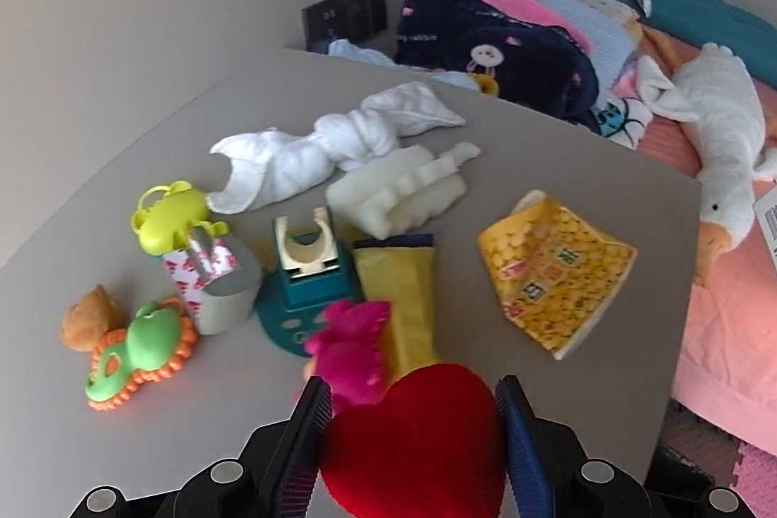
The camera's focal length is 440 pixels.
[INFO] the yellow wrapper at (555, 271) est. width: 7.7 centimeters
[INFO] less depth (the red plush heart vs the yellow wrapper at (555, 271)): the red plush heart
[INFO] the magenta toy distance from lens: 18.7 centimeters
